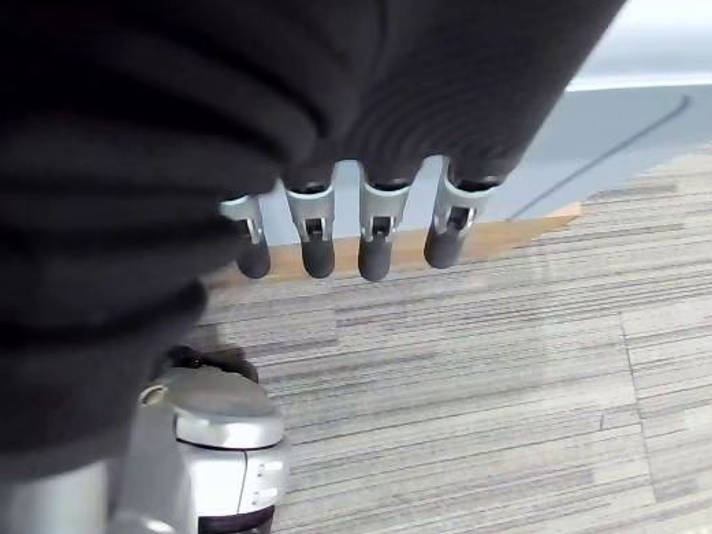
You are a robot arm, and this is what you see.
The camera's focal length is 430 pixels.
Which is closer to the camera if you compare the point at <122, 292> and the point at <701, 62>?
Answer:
The point at <122, 292>.
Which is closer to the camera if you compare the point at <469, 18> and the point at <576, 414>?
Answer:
The point at <469, 18>.
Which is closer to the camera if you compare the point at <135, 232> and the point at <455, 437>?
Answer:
The point at <135, 232>.
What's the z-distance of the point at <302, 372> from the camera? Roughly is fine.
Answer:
60 cm.
